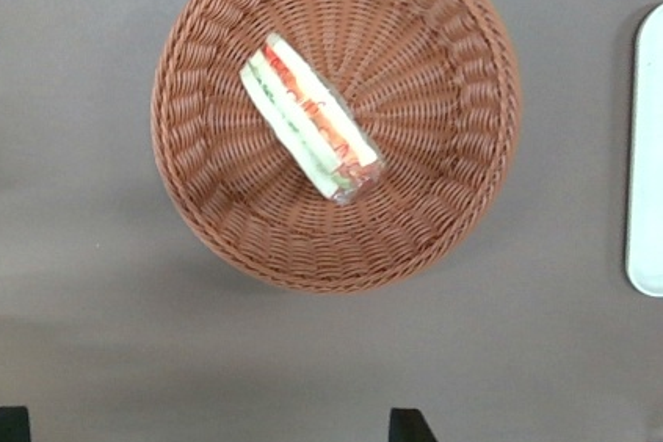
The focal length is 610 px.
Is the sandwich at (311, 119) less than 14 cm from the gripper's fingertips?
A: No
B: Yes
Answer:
A: No
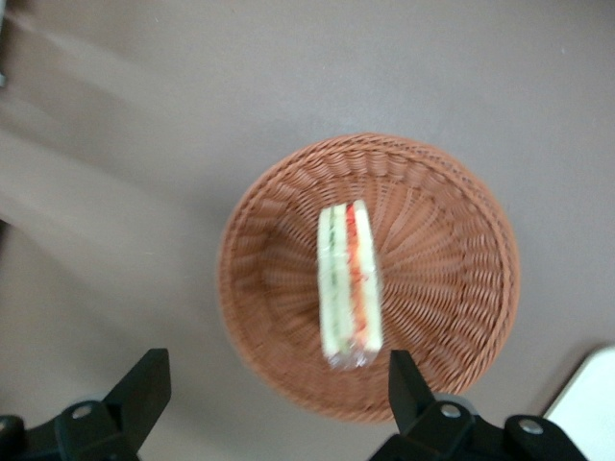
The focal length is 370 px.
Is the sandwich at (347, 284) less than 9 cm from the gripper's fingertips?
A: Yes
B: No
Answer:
B: No
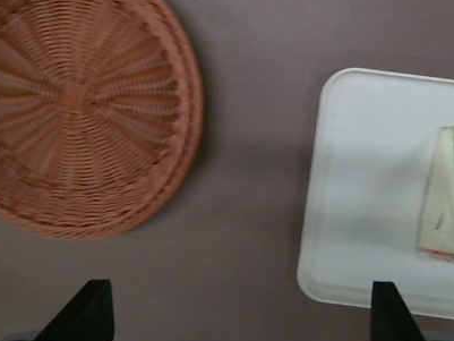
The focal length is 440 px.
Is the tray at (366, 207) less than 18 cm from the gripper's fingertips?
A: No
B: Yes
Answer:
A: No
